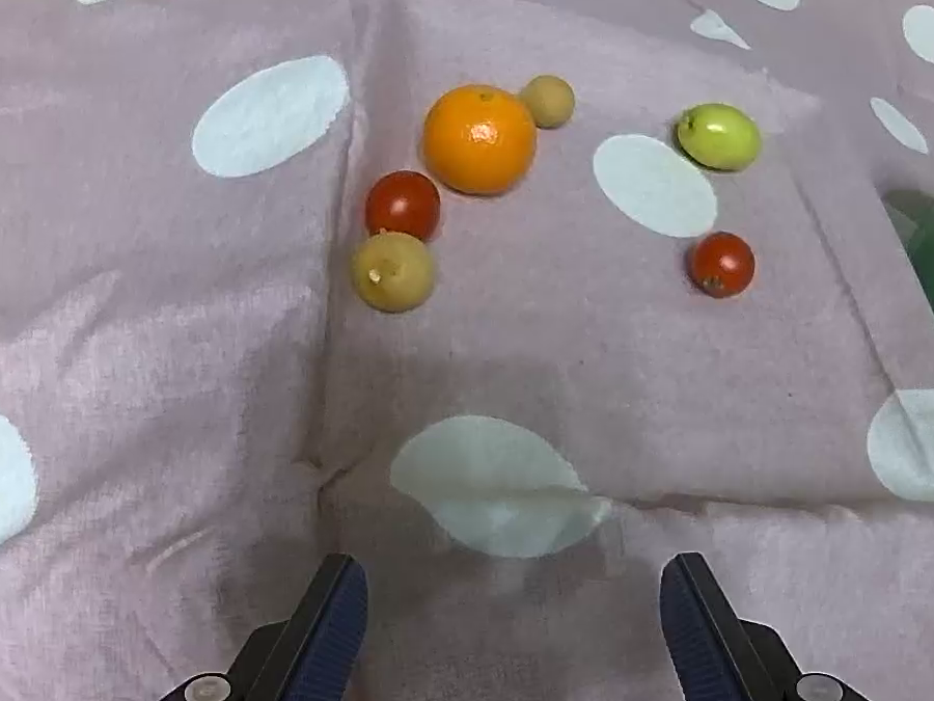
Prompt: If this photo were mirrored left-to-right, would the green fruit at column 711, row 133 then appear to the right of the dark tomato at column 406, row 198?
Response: No

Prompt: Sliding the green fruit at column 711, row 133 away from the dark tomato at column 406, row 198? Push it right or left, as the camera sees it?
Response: Right

